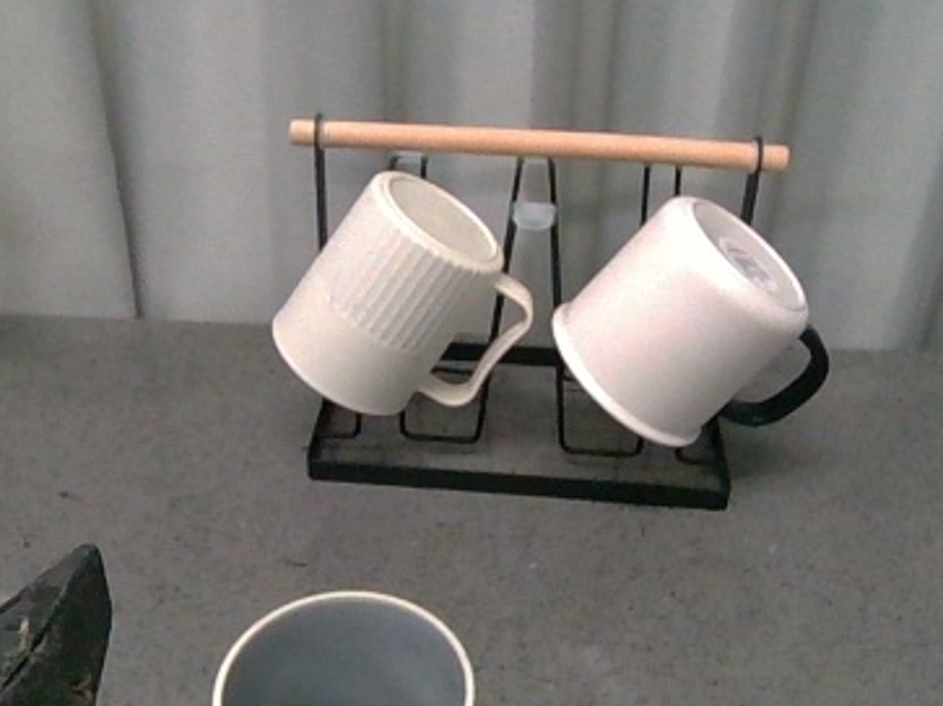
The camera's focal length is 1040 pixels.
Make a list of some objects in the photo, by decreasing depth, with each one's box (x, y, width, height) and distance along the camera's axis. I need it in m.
- black metal dish rack: [307, 119, 423, 390], 0.596 m
- white mug: [273, 171, 260, 244], 0.484 m
- white mug: [553, 197, 276, 249], 0.465 m

